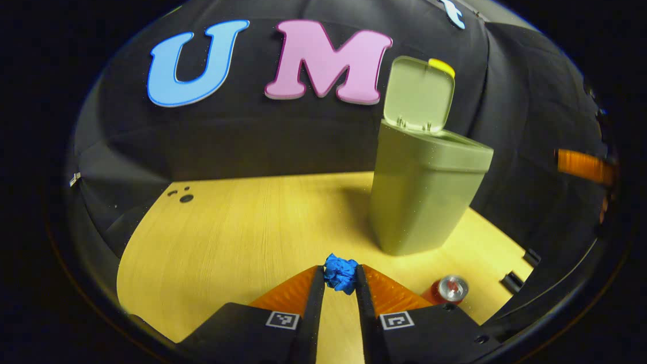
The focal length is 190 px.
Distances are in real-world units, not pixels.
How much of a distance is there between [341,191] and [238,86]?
0.466 metres

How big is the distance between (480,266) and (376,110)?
0.584 metres

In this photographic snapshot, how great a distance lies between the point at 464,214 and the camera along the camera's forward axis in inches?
17.85

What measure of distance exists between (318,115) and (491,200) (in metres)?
0.887

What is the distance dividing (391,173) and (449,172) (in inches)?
4.49

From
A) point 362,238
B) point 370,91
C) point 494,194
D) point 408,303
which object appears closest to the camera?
point 408,303

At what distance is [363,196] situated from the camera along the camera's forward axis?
54.7 cm

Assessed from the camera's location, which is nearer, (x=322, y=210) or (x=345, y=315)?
(x=345, y=315)

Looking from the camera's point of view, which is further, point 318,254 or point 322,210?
point 322,210

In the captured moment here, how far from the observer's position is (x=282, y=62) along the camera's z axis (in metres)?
0.376

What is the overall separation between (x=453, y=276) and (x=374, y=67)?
58.6 centimetres

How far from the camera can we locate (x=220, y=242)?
34.6cm

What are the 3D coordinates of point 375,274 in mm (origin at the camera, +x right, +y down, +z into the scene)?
(37, 78, 117)

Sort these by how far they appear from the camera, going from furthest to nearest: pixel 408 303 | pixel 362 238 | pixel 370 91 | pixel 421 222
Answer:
pixel 370 91 > pixel 362 238 > pixel 421 222 > pixel 408 303

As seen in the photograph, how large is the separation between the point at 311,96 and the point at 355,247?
45.5 cm

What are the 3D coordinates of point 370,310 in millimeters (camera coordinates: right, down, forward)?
(22, 74, 70)

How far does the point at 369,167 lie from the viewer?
0.681 meters

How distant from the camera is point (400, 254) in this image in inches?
12.89

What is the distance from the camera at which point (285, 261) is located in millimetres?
320

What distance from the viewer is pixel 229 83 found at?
0.378 metres

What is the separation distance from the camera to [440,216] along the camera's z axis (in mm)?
283

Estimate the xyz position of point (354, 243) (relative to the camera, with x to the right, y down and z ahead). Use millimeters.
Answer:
(65, 150, 369)
